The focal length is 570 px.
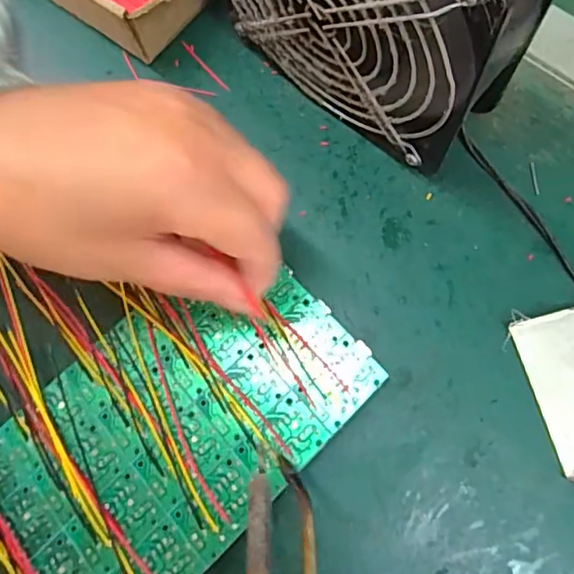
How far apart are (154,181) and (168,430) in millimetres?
135

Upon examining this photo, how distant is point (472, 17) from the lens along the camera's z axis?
0.567ft

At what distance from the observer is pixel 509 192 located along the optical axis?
0.289 m

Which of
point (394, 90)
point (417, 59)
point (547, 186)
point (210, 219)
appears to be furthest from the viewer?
point (547, 186)

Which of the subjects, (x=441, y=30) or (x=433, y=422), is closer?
(x=441, y=30)

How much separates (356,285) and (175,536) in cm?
13.2

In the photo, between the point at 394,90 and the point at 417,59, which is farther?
the point at 394,90

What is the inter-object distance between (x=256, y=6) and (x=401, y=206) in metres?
0.126

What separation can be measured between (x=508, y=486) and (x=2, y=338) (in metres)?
0.235

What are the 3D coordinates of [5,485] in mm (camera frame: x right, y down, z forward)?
(-120, 81, 264)

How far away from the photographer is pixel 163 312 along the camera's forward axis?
0.897 ft

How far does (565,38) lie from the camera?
30.5 centimetres

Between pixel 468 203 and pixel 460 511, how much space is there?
0.141 m

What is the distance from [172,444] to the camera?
0.264 metres

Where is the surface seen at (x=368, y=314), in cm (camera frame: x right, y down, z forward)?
(4.0, 1.1, 28.3)

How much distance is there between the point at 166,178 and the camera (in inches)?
6.61

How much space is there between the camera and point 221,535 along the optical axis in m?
0.255

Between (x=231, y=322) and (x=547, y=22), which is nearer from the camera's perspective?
(x=231, y=322)

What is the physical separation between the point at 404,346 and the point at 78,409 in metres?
0.151

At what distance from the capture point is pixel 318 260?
0.952 feet

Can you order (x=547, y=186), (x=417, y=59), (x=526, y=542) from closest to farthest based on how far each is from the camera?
1. (x=417, y=59)
2. (x=526, y=542)
3. (x=547, y=186)

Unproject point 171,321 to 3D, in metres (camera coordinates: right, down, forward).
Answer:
(-0.054, 0.013, 0.273)

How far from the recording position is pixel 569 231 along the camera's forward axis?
0.933 feet
